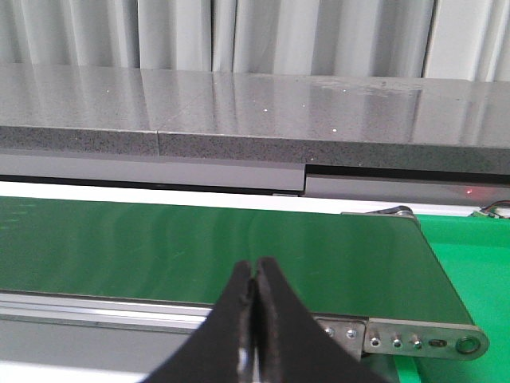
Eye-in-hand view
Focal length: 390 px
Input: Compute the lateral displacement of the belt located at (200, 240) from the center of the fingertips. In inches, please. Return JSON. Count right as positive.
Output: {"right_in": -2.1}
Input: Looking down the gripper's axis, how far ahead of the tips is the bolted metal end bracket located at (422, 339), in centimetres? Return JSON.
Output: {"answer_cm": 12.0}
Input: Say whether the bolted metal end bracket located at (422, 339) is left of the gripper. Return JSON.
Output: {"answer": false}
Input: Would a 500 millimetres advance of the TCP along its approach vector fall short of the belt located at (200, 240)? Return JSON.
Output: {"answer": false}
